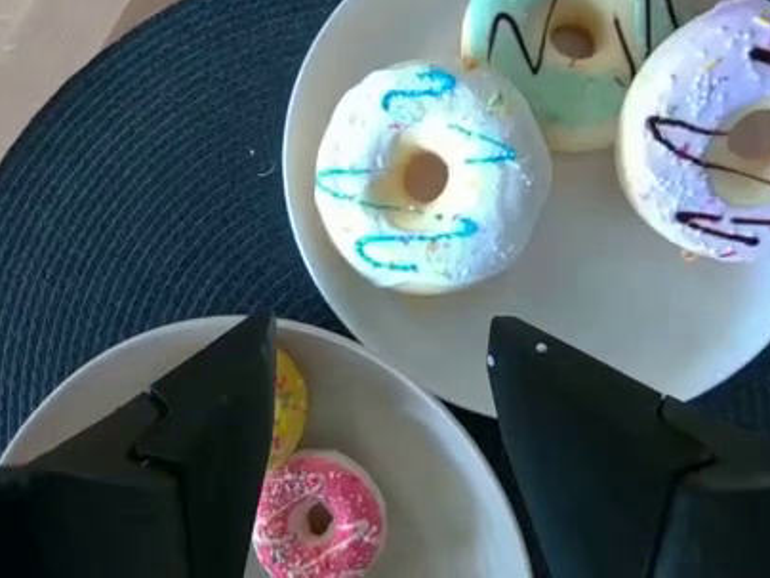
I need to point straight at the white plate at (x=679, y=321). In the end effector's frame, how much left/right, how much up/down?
To center the white plate at (x=679, y=321) on the tool axis, the gripper moves 11.8 centimetres to the right and 5.2 centimetres down.
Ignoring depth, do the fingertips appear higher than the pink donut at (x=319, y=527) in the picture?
Yes.
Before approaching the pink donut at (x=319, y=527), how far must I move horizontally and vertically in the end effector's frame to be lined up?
The alignment correction needed for the pink donut at (x=319, y=527) in the end effector's frame is 1.7 centimetres to the left and 11.4 centimetres down.
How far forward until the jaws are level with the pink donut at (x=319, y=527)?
7.3 centimetres along the approach axis.
